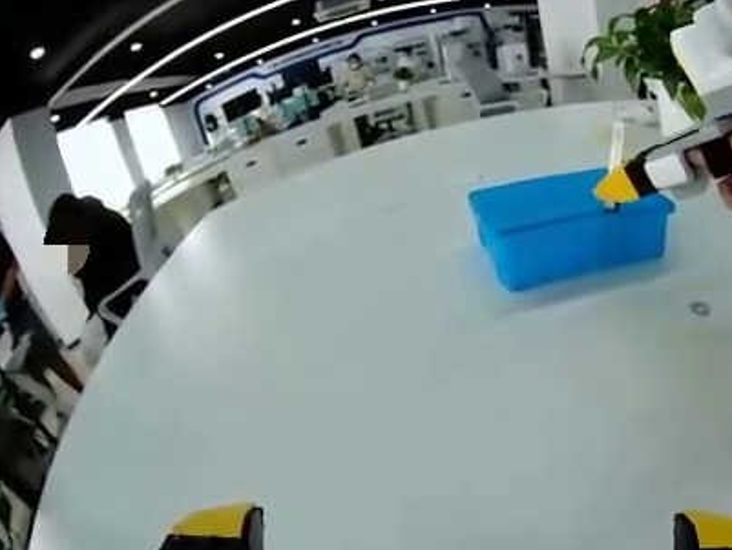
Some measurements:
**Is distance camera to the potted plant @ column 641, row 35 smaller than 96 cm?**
yes

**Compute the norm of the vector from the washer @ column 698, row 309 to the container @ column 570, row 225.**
about 12.2 cm

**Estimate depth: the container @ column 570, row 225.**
about 26.4 cm

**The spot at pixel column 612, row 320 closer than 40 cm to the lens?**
yes

